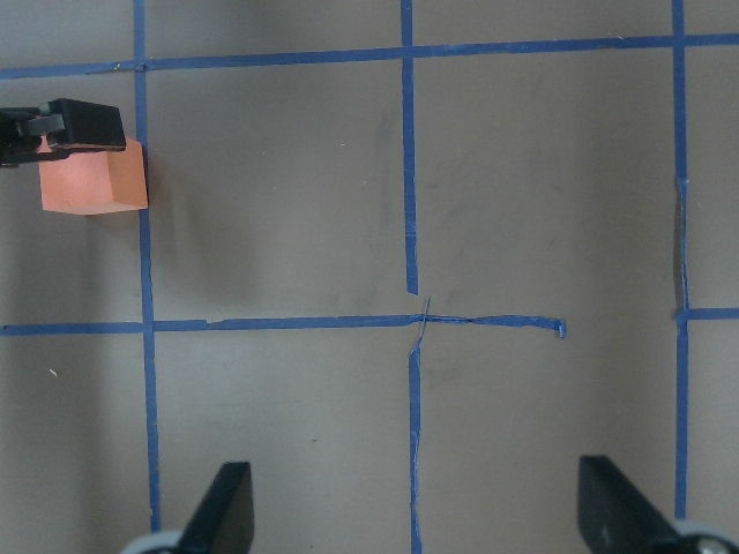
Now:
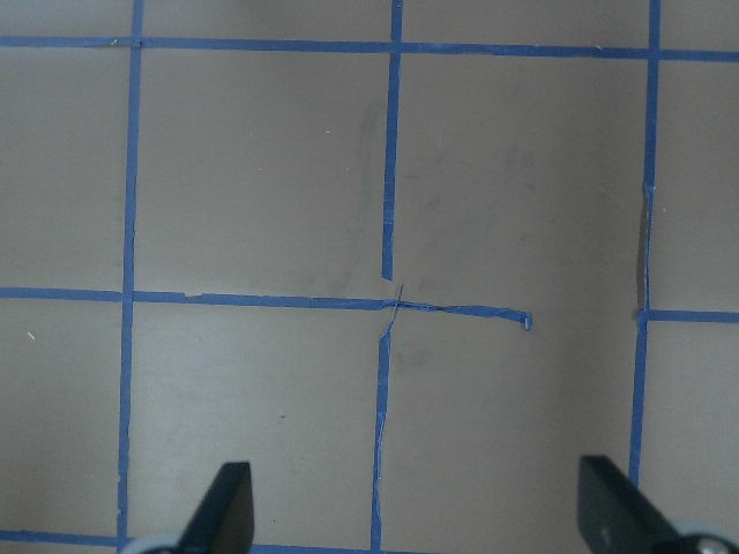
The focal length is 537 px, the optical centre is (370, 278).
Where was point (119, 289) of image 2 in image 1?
[139, 319]
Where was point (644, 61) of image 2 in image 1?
[669, 49]
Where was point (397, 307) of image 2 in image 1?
[425, 322]
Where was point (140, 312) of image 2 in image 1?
[161, 342]
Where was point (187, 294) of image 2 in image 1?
[209, 321]
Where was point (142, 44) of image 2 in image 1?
[146, 67]
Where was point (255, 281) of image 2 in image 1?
[277, 303]
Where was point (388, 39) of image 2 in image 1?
[399, 45]
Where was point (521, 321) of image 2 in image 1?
[555, 328]
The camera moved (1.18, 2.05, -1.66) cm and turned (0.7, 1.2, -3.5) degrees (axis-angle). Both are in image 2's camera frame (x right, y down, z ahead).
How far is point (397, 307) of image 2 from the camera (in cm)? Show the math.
Same point in image 1: (425, 322)
Lens distortion: small
Corrected for the turn = (425, 322) rotated by (-0.7, -1.2, 3.5) degrees = (411, 331)
Disparity in y = 331 − 307 = 24 px
Pixels from centre = 331 − 278 = 53 px
Depth = (focal length × move down − pixels from centre × move ahead) / disparity = (537 × 2.05 − 53 × (-1.66)) / 24 = (1100.85 − (-87.98)) / 24 = 1188.83 / 24 = 49.5 cm
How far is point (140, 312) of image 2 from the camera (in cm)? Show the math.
Same point in image 1: (161, 342)
Lens distortion: small
Corrected for the turn = (161, 342) rotated by (-0.7, -1.2, 3.5) degrees = (144, 336)
Disparity in y = 336 − 312 = 24 px
Pixels from centre = 336 − 278 = 58 px
Depth = (focal length × move down − pixels from centre × move ahead) / disparity = (537 × 2.05 − 58 × (-1.66)) / 24 = (1100.85 − (-96.28)) / 24 = 1197.13 / 24 = 49.9 cm
